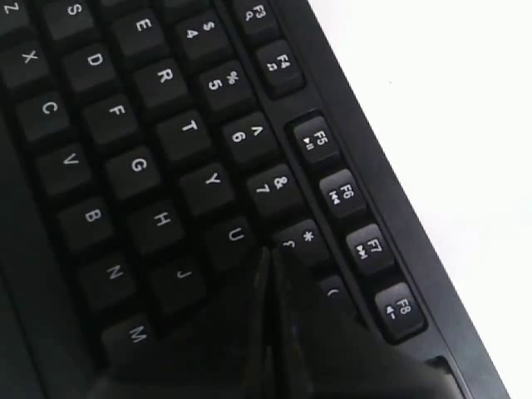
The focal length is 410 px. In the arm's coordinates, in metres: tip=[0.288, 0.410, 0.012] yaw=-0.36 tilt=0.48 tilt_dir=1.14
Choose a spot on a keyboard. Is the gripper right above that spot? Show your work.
Keyboard: at (178, 141)
Where the gripper would land: (269, 295)
Offset right in the image: about -0.030 m
Offset up in the image: about 0.046 m
Image right, in the arm's axes = (cos(yaw), sin(yaw)) = (cos(-0.36), sin(-0.36)) = (0.936, -0.352)
Image up, in the arm's axes = (-sin(yaw), cos(yaw)) = (0.352, 0.936)
Move = offset right * image right + offset up * image up = -0.030 * (0.936, -0.352) + 0.046 * (0.352, 0.936) = (-0.012, 0.054) m
Target = tip + move = (0.288, 0.410) + (-0.012, 0.054) = (0.276, 0.464) m
Distance to move = sqrt((-0.012)^2 + 0.054^2) = 0.055 m
Lined up (within 0.02 m)? 0.055 >= 0.02, so no
